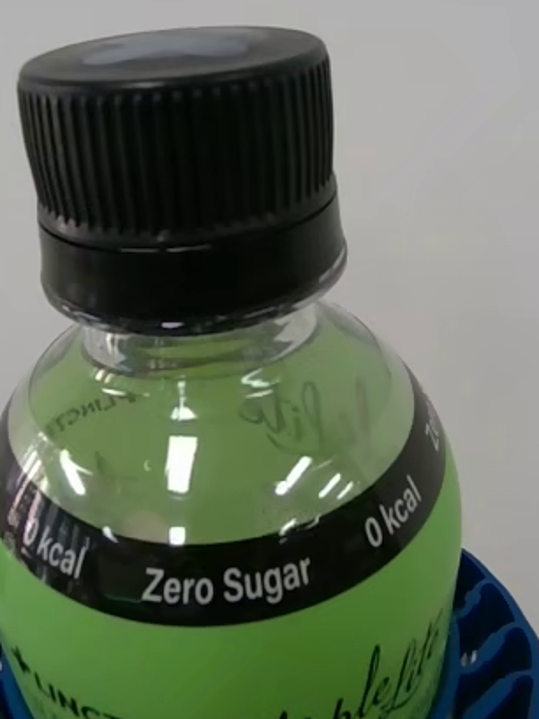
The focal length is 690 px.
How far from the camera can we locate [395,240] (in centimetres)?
25.6

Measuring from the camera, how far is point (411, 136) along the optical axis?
24.5cm

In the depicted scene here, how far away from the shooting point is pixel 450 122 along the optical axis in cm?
24.3

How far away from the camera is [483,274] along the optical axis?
0.26 meters

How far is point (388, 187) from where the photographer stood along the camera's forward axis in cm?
25.1
